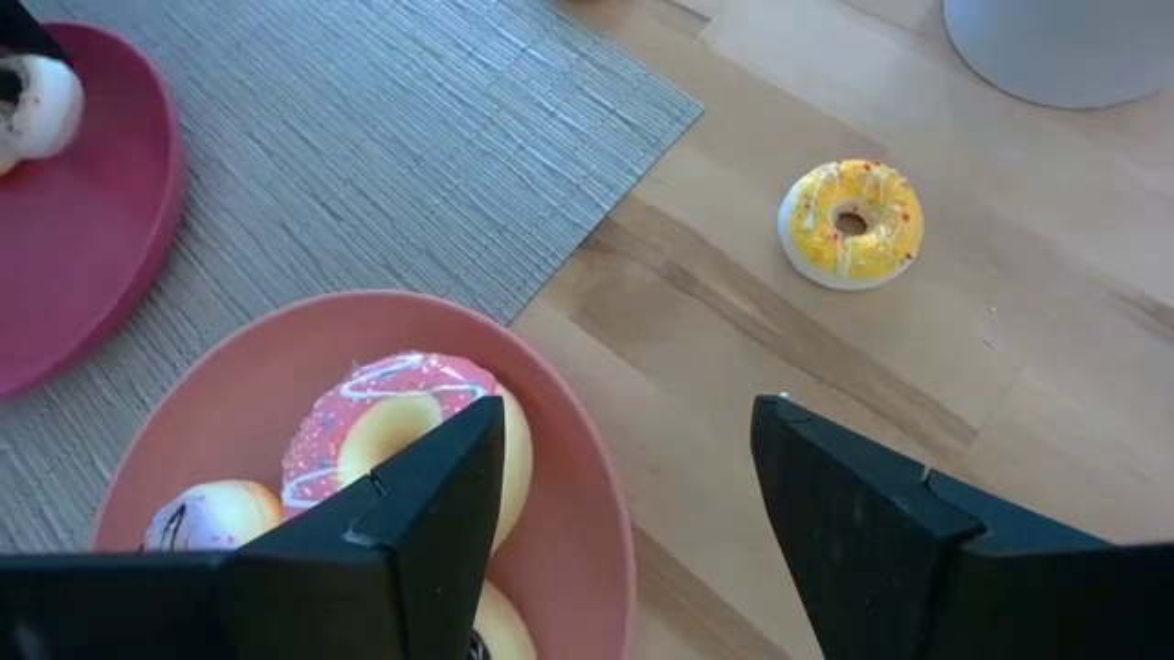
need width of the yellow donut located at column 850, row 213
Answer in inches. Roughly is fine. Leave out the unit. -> 2
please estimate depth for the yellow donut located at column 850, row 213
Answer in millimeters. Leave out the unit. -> 218
